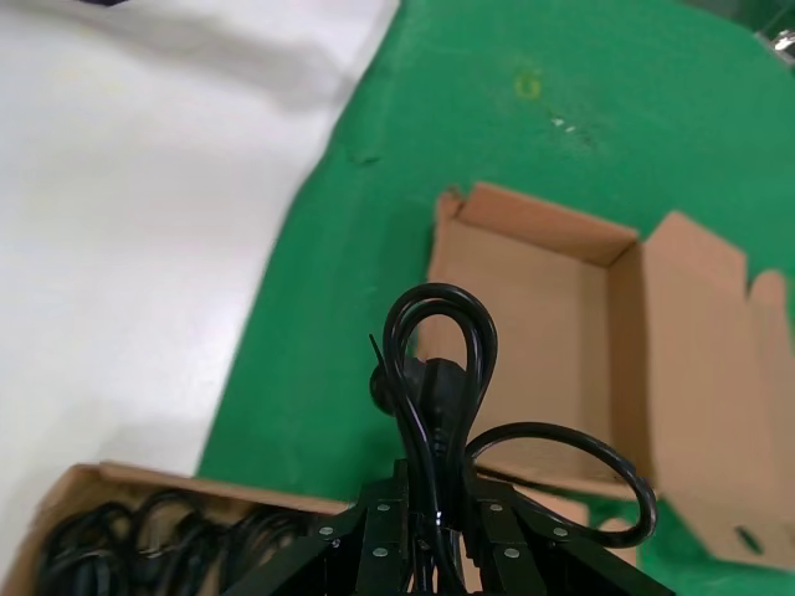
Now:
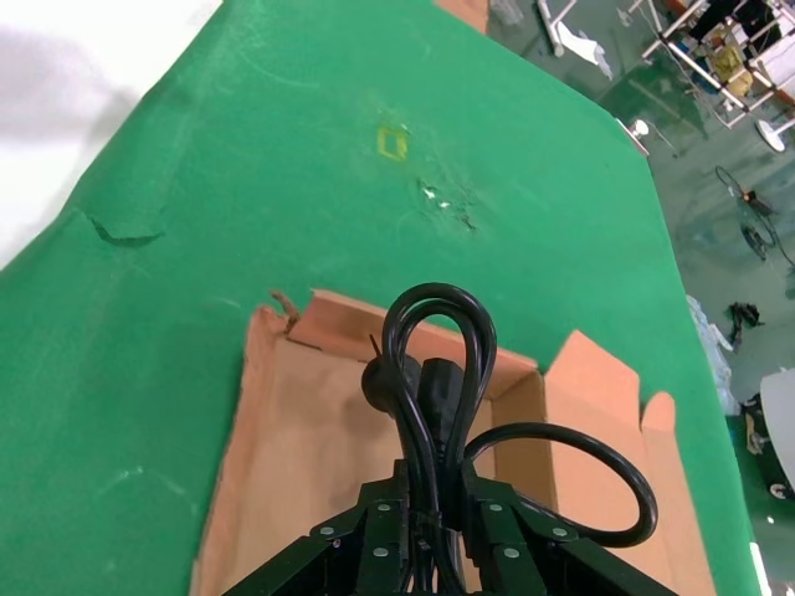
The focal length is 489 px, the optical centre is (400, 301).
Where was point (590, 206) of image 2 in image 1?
[713, 121]
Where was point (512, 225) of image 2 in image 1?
[631, 141]
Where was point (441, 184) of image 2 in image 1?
[568, 113]
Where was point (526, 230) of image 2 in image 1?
[644, 145]
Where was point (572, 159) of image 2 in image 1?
[696, 80]
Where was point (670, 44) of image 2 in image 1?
out of view
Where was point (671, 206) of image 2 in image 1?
out of view
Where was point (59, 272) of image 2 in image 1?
[331, 181]
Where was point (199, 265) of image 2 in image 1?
[402, 176]
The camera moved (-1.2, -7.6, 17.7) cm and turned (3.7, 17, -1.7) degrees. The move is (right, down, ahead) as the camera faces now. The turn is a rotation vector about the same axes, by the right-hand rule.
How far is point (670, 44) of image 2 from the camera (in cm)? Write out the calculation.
In image 1: out of view, so can't triangulate
Depth ≈ 368.5 cm
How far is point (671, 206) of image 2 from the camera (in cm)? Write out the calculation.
In image 1: out of view, so can't triangulate
Depth ≈ 273.0 cm
